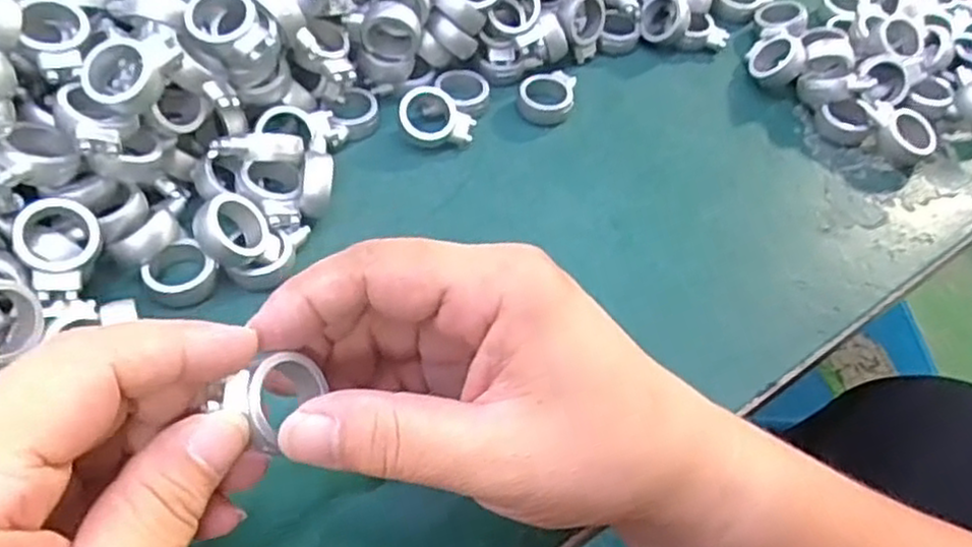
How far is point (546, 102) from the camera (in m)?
0.340
